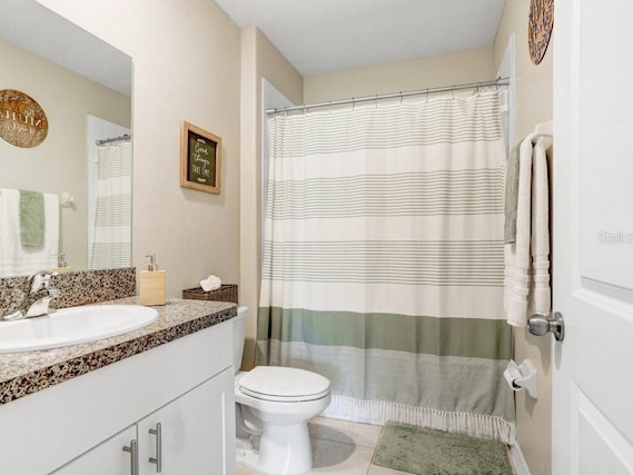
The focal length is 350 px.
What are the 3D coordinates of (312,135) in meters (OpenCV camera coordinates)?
(-0.03, -0.65, 2.23)

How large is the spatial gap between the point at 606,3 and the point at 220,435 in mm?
1431

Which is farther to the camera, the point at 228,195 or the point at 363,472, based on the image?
the point at 228,195

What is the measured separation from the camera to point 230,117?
86.5 inches

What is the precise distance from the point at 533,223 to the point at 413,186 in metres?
0.77

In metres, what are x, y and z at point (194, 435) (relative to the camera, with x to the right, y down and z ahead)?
(-0.37, 0.59, 1.04)

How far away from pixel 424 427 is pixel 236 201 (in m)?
1.76

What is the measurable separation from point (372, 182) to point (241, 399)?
136 centimetres

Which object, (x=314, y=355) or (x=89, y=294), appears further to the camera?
(x=314, y=355)

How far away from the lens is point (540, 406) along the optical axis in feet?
4.59

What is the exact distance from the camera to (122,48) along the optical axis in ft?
4.70

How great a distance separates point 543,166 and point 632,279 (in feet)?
2.96

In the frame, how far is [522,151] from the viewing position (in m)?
1.34

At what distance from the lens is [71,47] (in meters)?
1.24

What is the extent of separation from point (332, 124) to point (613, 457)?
1985 millimetres

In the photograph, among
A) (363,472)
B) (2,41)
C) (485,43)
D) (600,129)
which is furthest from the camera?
(485,43)

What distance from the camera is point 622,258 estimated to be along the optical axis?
1.78 ft

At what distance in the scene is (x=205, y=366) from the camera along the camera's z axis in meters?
1.09

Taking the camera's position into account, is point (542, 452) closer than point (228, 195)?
Yes

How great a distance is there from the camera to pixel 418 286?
2025mm

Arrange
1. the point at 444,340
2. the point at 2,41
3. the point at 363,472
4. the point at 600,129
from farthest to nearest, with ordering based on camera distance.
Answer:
1. the point at 444,340
2. the point at 363,472
3. the point at 2,41
4. the point at 600,129

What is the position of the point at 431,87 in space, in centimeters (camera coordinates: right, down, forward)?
(89, -117, 275)

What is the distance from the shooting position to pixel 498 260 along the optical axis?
190 cm
